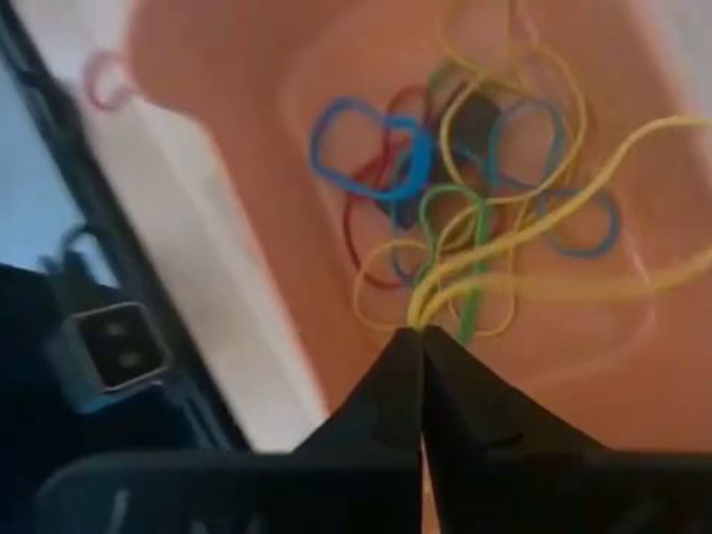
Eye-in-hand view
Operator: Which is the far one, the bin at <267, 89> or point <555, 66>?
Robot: The bin at <267, 89>
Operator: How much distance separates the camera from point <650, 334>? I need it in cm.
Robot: Around 18.2 cm
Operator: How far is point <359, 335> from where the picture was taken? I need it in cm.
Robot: Around 21.5 cm
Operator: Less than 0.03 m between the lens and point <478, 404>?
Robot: Nope
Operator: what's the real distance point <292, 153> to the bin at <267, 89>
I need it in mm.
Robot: Around 30 mm
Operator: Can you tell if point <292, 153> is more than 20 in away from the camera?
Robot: Nope
